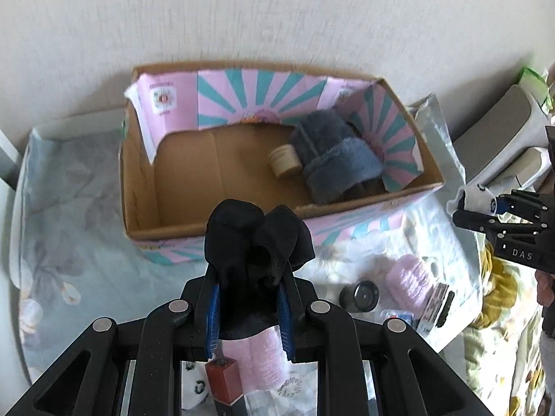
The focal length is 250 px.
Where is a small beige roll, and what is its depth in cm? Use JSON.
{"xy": [284, 161], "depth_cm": 28.1}
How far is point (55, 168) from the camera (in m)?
0.255
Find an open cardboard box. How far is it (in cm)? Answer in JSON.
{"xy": [151, 206], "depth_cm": 23.1}
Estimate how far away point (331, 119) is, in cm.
28.1
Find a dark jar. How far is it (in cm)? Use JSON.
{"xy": [358, 294], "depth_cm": 24.7}
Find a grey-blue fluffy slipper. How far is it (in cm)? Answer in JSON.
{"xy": [331, 153], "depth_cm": 26.2}
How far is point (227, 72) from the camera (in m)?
0.230
